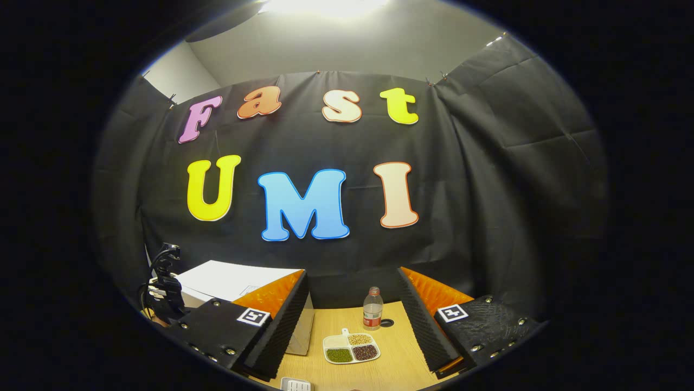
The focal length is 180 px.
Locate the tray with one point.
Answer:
(352,348)

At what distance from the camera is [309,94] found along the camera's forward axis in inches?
25.87

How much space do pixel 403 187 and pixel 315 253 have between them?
459 millimetres

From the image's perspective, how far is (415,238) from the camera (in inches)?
26.22

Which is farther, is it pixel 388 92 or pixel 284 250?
pixel 388 92

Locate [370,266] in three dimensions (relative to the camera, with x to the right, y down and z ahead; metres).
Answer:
(0.089, 0.305, 0.640)

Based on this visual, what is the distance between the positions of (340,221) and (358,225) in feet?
0.241

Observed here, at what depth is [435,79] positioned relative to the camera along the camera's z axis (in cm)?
74.2

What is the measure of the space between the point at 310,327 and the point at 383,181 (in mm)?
668

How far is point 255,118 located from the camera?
0.605 meters

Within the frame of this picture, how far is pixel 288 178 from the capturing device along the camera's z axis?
2.070 ft

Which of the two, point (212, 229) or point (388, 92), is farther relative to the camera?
point (388, 92)

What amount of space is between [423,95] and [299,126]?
71.1cm

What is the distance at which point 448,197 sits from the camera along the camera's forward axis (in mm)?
674

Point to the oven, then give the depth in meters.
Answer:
(233,280), 0.362 meters

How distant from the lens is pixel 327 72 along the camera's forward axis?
0.685 m

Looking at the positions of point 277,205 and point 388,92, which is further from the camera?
point 388,92

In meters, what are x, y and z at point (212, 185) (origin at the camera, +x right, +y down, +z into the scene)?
(-0.563, -0.066, 0.554)

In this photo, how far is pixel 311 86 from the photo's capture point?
663 mm
